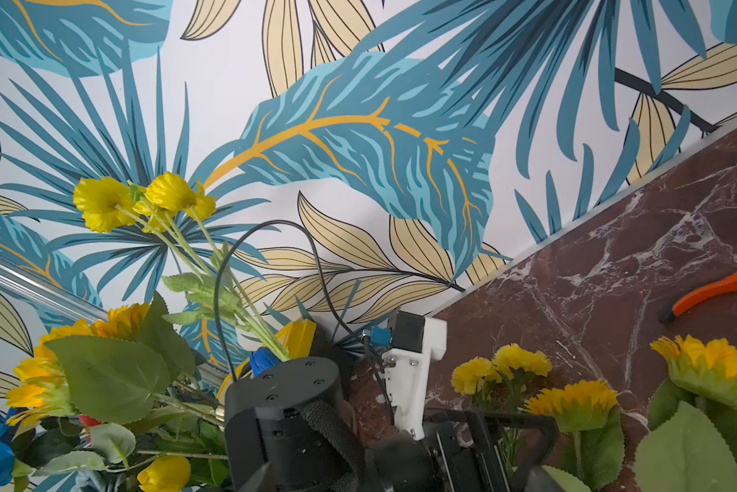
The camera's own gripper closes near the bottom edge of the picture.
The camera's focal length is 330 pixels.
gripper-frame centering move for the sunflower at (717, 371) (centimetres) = right by 26.4, then down by 8.9
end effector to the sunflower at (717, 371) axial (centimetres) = 16.0
